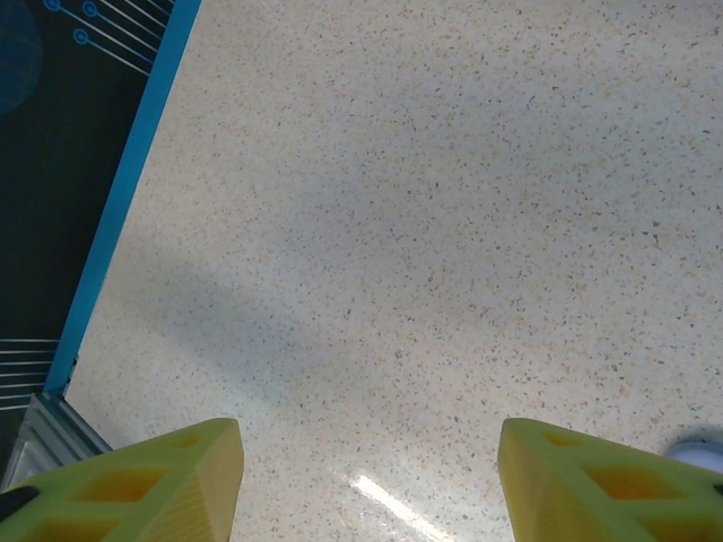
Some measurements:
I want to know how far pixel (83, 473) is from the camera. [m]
0.068 metres.
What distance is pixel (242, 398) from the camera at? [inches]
18.6 inches.
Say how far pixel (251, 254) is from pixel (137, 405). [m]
0.254 metres.
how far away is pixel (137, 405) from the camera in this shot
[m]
0.553 metres.
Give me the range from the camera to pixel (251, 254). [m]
0.492 metres.
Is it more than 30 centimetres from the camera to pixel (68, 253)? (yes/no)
Yes.
